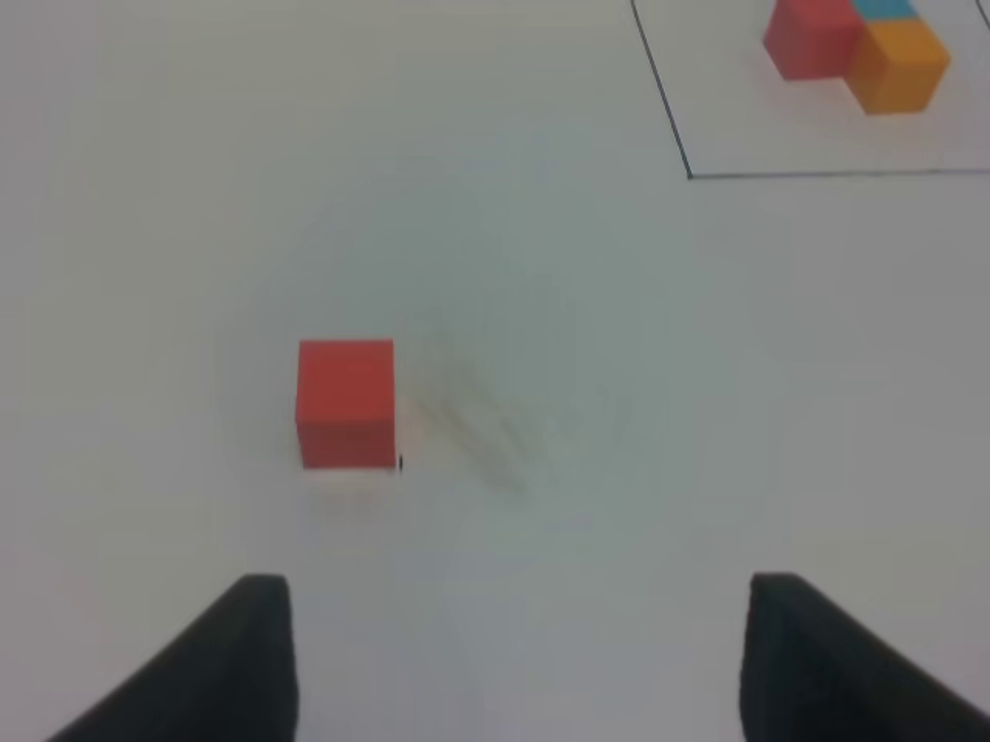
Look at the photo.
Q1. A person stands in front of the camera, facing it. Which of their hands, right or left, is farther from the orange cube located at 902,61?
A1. right

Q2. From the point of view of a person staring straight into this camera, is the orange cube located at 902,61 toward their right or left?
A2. left

